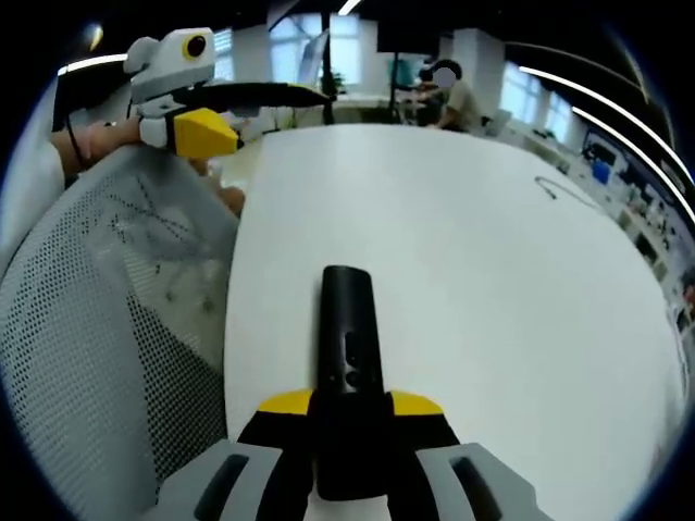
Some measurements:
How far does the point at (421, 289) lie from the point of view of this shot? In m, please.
0.173
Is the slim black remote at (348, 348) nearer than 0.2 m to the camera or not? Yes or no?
yes
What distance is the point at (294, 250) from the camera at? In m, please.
0.205
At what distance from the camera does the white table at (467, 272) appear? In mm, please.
187
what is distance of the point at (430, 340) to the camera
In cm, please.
14.1
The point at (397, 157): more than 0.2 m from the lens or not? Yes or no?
yes
